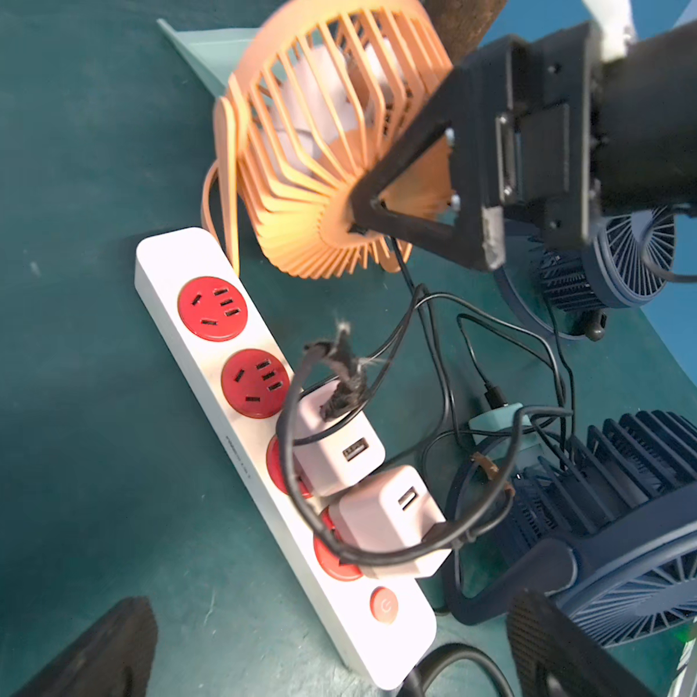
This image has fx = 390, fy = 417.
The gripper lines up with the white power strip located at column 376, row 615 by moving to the right.
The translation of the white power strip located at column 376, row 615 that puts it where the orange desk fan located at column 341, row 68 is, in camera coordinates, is 1.7 centimeters to the left, 23.2 centimeters up and 2.2 centimeters back.
